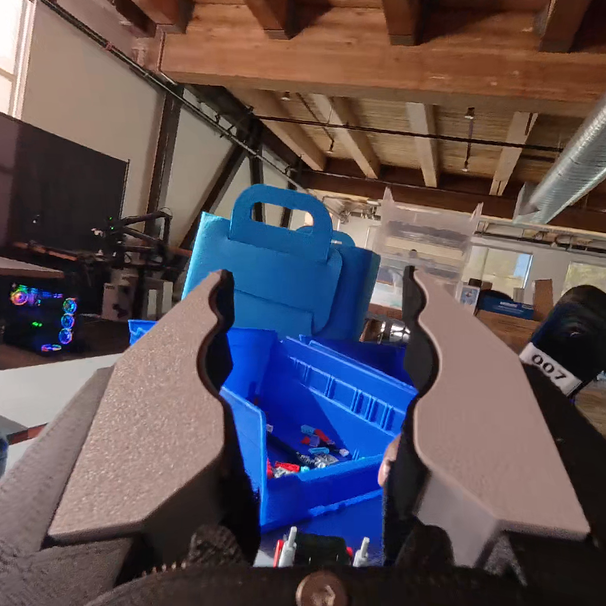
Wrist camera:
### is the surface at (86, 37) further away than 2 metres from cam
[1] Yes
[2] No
[1]

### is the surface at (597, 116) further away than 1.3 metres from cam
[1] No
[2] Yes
[2]

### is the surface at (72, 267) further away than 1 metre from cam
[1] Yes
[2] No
[1]

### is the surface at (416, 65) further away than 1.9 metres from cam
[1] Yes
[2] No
[1]

